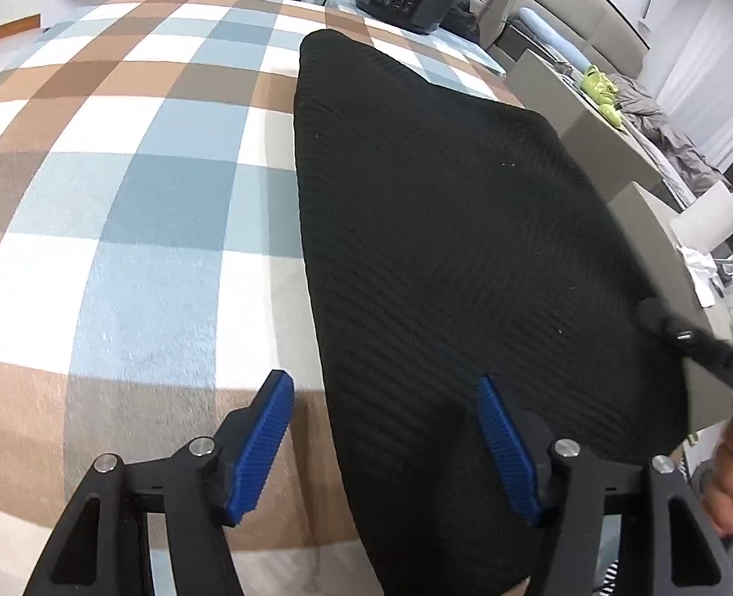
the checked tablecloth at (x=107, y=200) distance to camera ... 14.8 centimeters
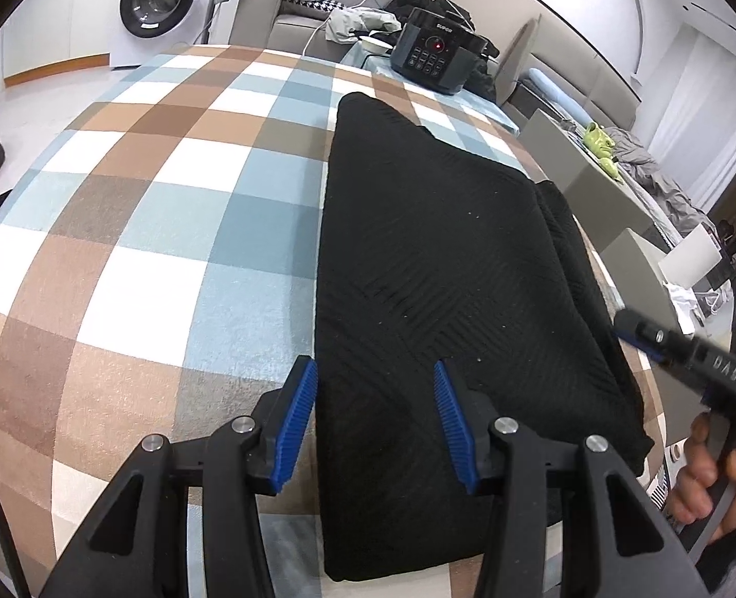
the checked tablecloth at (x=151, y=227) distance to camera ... 17.1 centimeters
